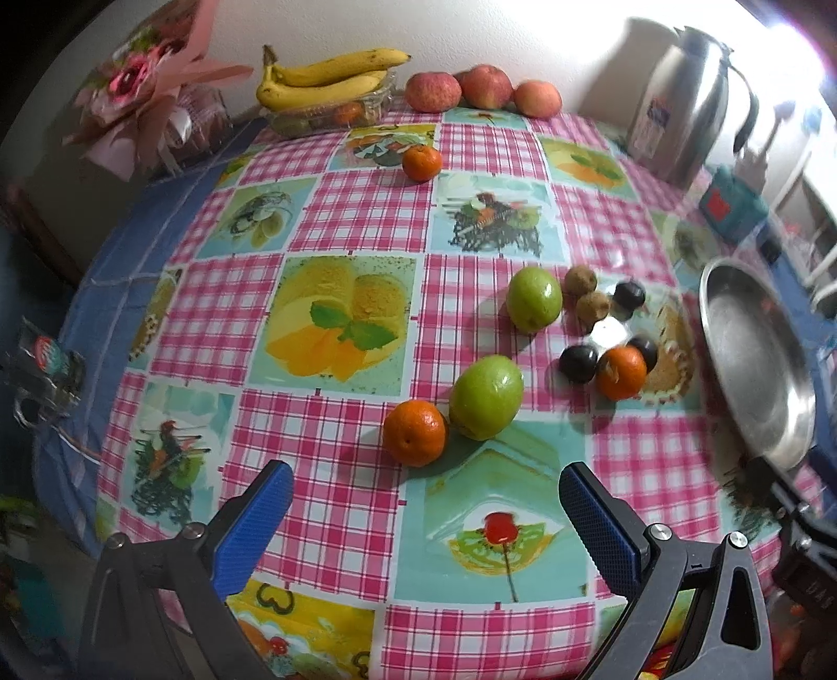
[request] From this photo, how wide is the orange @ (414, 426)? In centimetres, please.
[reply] Width-wise, the orange @ (414, 426) comes in at 3.5 cm.
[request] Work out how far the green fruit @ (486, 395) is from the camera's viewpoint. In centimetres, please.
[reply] The green fruit @ (486, 395) is at a depth of 16.6 cm.
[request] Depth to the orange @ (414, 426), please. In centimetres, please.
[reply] In this image, the depth of the orange @ (414, 426) is roughly 16.5 cm.
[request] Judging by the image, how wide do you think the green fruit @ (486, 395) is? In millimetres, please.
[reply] The green fruit @ (486, 395) has a width of 38 mm.
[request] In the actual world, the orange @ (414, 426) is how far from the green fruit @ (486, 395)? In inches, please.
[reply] The actual distance between the orange @ (414, 426) and the green fruit @ (486, 395) is close to 1.6 in.
